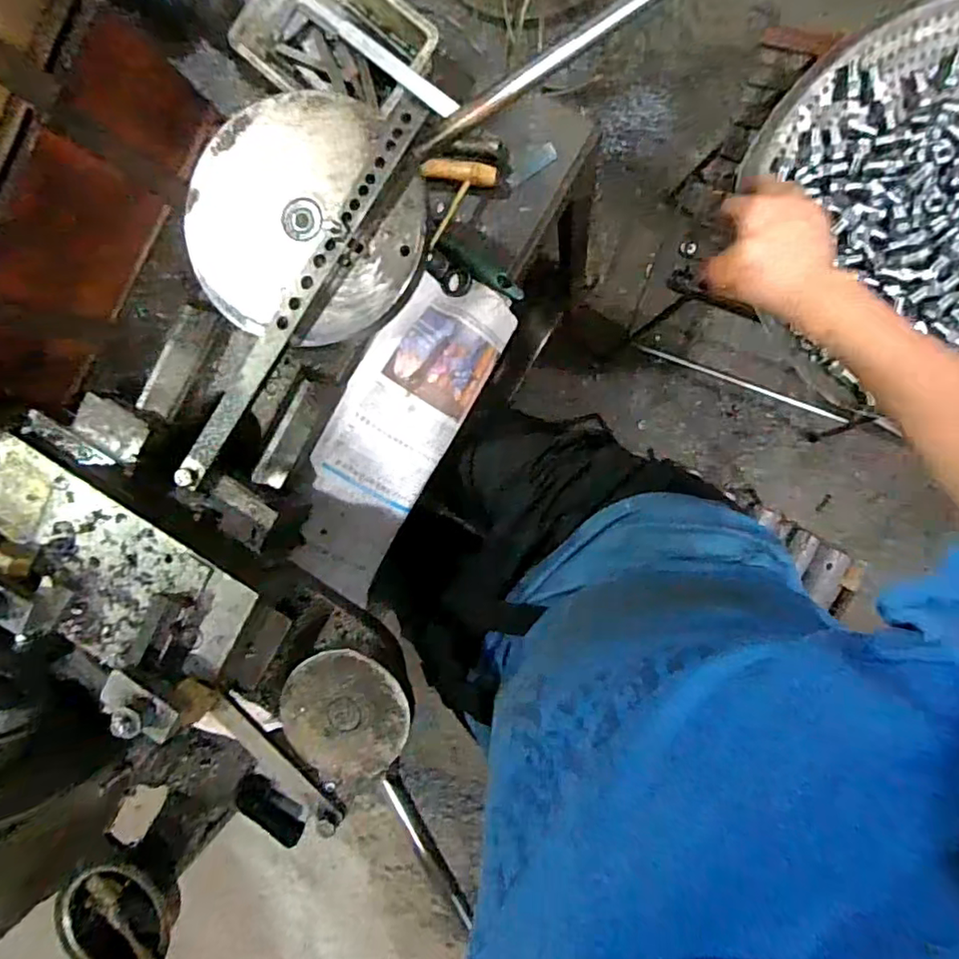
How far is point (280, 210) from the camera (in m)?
0.439
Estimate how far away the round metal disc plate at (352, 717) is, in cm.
43.8
